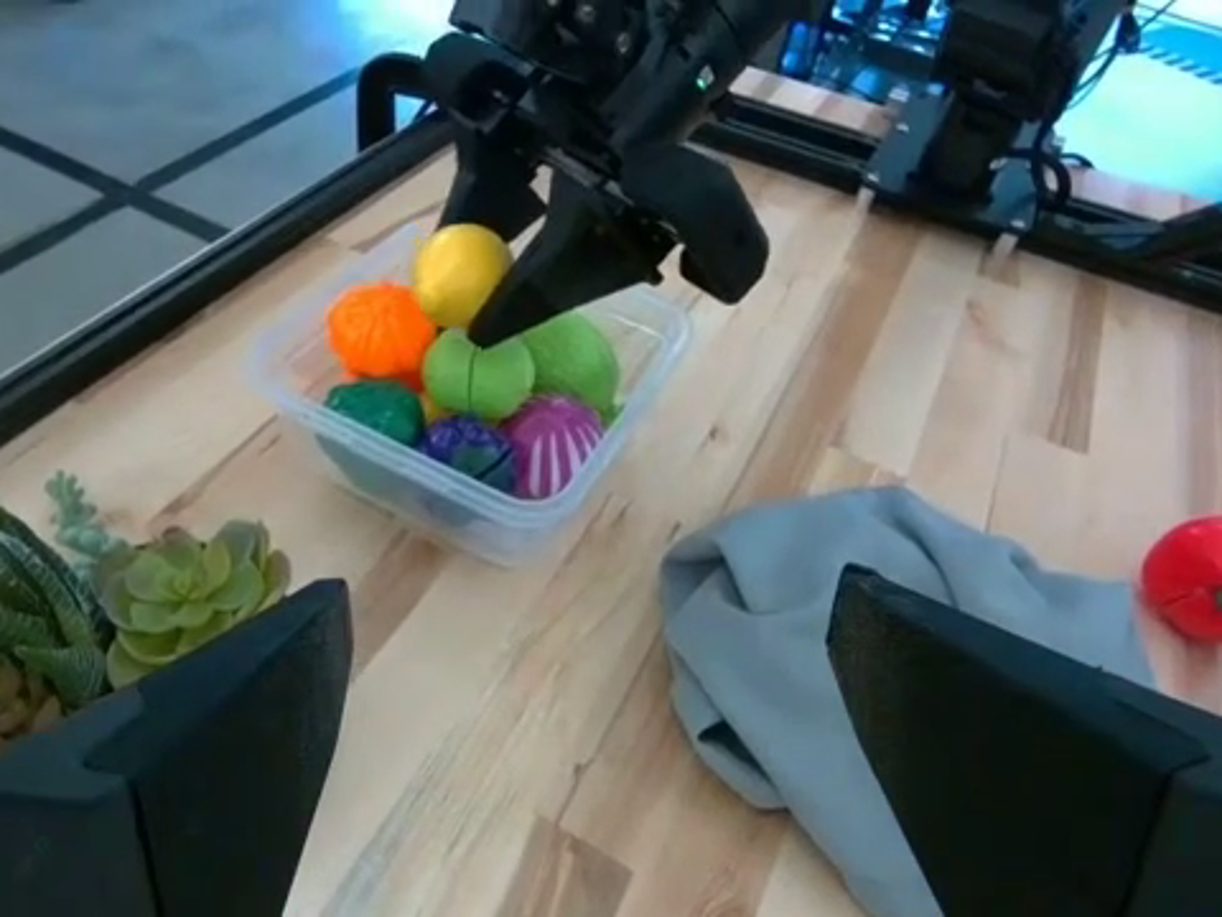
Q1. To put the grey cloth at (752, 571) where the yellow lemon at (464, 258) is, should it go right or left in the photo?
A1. Left

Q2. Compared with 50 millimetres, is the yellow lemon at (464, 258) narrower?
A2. Yes

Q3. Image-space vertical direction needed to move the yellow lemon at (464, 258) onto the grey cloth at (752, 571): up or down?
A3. Down

